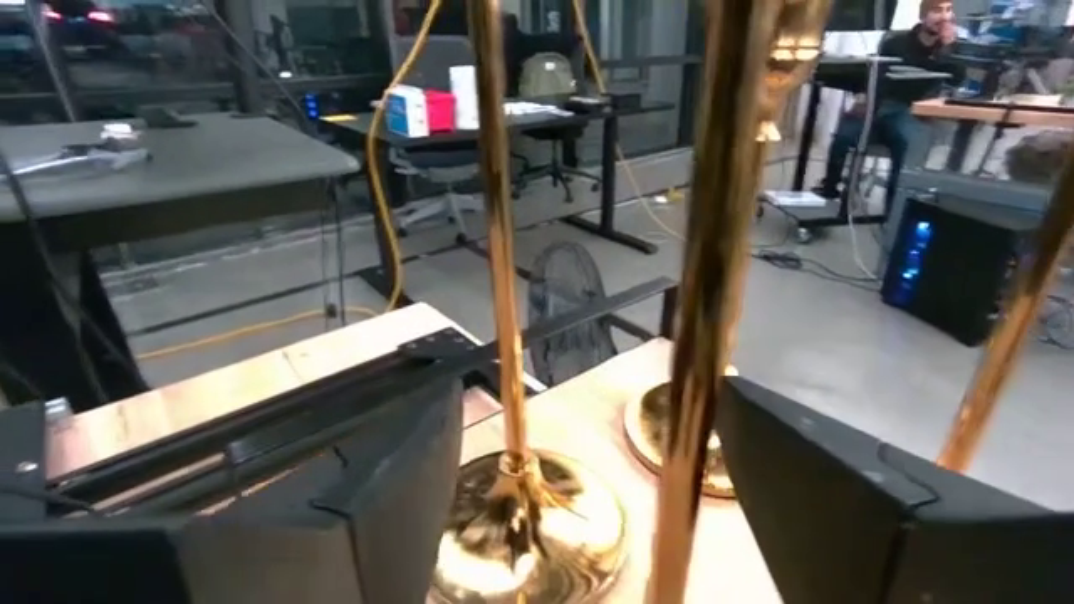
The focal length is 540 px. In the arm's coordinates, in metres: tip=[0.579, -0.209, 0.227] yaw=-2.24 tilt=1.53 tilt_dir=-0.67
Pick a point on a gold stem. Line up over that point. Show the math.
Gold stem: pixel (487, 36)
Going straight down, the gripper lands: below the picture
Error right in the picture: about -0.019 m
Error up in the picture: about 0.024 m
Picture right, in the arm's axes = (cos(yaw), sin(yaw)) = (cos(-2.24), sin(-2.24)) = (-0.620, -0.784)
Picture up, in the arm's axes = (-sin(yaw), cos(yaw)) = (0.784, -0.620)
Move = error right * picture right + error up * picture up = -0.019 * (-0.620, -0.784) + 0.024 * (0.784, -0.620) = (0.031, 0.000) m
Goal = tip + move = (0.579, -0.209) + (0.031, 0.000) = (0.610, -0.209) m
Distance to move = sqrt(0.031^2 + 0.000^2) = 0.031 m
Lined up before the move (within 0.02 m)? 0.031 >= 0.02, so no
